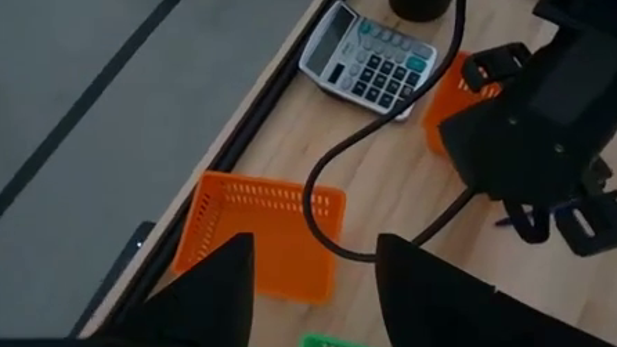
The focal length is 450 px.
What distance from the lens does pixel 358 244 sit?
1.567 feet

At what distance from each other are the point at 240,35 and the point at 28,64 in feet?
2.743

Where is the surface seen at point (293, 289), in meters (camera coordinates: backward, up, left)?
(-0.458, -0.119, 0.015)

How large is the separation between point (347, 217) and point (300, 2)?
145.0 centimetres

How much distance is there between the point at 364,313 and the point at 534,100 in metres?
0.292

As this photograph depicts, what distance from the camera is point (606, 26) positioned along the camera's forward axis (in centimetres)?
22.0

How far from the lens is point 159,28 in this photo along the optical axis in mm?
1719

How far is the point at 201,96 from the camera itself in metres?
1.555

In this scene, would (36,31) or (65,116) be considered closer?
(65,116)

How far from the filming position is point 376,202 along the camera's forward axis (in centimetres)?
49.8

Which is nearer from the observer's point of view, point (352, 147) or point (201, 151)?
point (352, 147)

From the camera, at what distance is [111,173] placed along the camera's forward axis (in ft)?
4.691

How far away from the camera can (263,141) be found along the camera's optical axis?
1.772 feet

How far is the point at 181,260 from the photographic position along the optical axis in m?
0.426

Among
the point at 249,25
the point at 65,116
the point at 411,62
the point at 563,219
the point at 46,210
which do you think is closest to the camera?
the point at 563,219

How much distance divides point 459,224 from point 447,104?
0.460ft

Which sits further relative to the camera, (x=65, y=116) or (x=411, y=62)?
(x=65, y=116)

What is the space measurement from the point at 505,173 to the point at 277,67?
1.220ft

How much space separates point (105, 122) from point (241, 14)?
25.91 inches

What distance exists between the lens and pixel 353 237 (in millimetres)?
482

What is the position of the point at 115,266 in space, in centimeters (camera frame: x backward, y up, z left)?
(-128.3, -27.3, 57.0)

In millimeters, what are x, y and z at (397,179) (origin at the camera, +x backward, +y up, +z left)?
(-509, -6, -99)

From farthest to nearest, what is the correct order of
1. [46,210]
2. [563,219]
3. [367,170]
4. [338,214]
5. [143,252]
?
[46,210]
[367,170]
[143,252]
[338,214]
[563,219]
